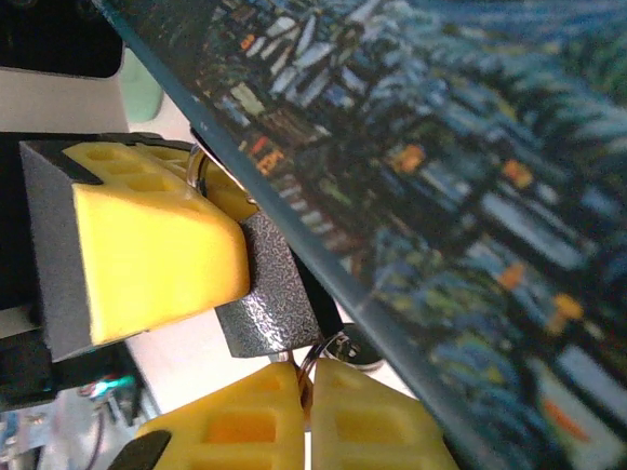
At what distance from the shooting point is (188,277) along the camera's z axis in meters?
0.09

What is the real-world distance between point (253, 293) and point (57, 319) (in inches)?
2.17

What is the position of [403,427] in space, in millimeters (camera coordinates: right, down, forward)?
(14, 31, 68)

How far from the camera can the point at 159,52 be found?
0.267 feet

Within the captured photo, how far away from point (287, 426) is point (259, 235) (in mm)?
36

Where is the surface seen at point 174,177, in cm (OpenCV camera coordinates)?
(-3.4, -1.4, 10.3)

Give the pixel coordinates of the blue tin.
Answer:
(476, 188)

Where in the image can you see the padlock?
(264,297)

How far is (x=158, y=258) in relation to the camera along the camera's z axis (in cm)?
8.5

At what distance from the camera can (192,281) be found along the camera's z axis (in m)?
0.09

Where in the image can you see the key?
(342, 349)

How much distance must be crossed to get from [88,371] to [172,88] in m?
0.52

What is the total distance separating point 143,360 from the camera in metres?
0.47

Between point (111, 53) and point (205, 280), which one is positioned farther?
point (111, 53)

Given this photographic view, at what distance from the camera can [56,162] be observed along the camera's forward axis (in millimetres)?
94

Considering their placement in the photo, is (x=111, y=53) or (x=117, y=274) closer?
(x=117, y=274)

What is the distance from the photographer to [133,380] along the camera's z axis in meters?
0.47

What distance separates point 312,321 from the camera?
0.264ft

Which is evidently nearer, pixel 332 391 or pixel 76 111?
pixel 332 391

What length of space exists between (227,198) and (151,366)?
0.41m
